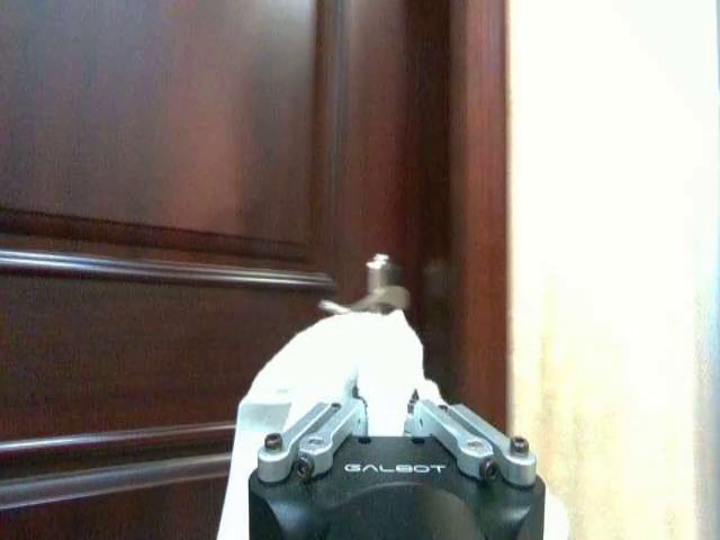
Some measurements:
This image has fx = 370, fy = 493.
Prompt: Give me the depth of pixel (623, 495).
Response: Estimated at 55.5 cm.

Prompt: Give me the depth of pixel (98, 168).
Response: Estimated at 35.5 cm.

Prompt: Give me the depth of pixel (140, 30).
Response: Estimated at 38.0 cm.

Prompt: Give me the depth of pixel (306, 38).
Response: Estimated at 45.8 cm.

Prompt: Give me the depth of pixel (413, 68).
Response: Estimated at 51.8 cm.

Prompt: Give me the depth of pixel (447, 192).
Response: Estimated at 48.6 cm.

